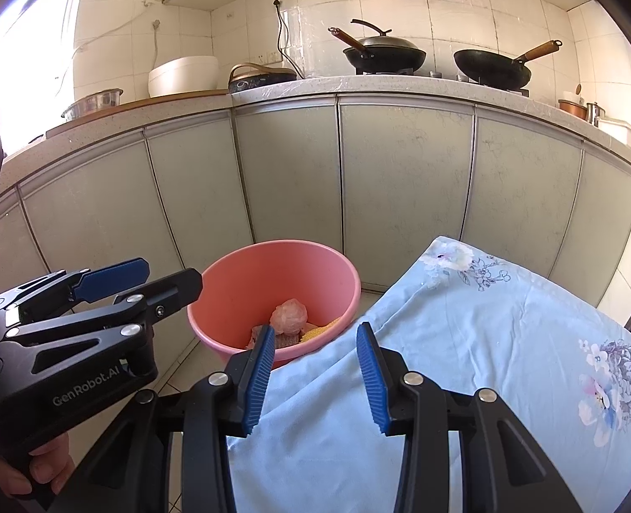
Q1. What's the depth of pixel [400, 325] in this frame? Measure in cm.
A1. 26.0

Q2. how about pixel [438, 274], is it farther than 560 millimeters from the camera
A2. No

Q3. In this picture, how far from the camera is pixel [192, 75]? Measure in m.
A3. 0.757

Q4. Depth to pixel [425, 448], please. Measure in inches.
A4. 1.8

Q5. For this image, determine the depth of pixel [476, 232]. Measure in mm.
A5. 693

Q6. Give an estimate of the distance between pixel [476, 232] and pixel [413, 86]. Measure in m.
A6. 0.477

